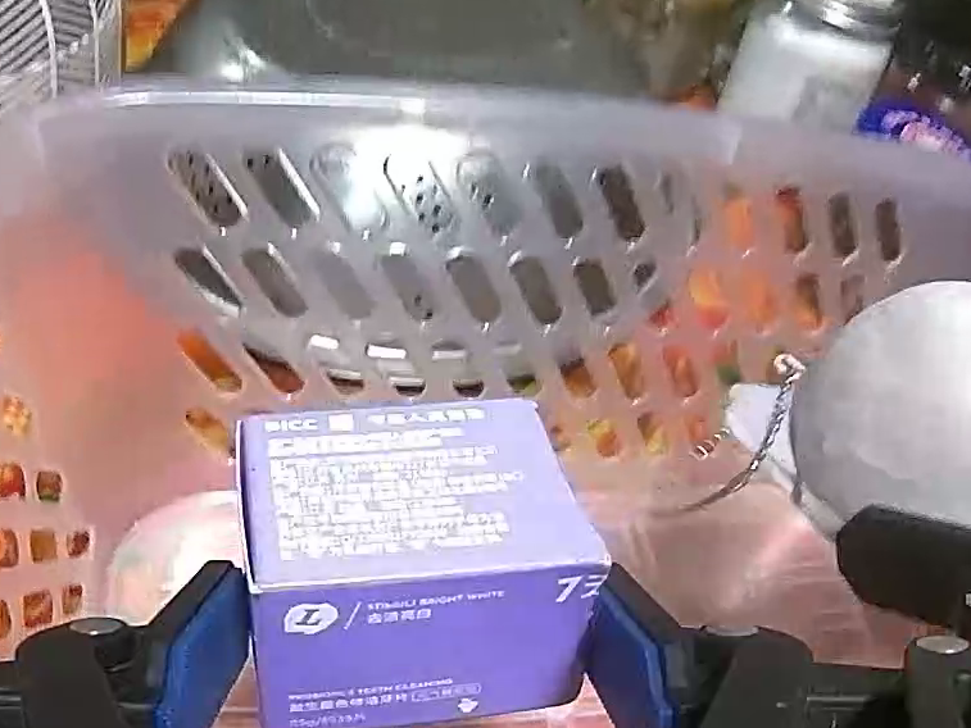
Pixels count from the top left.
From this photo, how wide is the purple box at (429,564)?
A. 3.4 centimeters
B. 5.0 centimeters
B
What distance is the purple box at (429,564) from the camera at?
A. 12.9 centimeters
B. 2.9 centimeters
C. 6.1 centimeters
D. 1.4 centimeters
A
